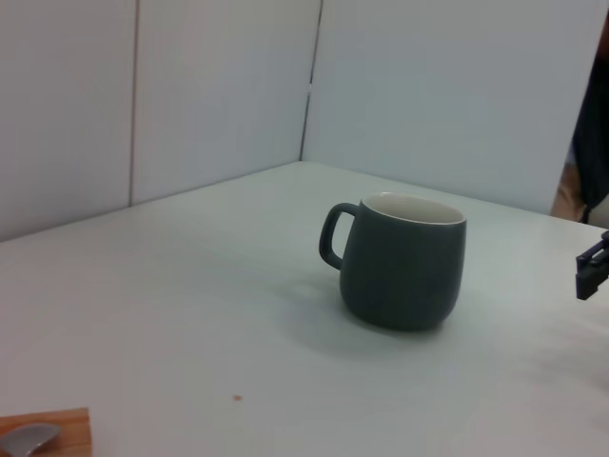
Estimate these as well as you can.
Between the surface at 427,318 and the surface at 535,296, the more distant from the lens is the surface at 535,296.
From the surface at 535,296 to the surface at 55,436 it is 0.436 meters.
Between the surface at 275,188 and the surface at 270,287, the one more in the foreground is the surface at 270,287.
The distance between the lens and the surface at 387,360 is 0.403 meters.
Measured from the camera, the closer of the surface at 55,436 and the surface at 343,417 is the surface at 55,436.
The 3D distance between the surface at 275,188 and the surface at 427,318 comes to 0.408 meters.
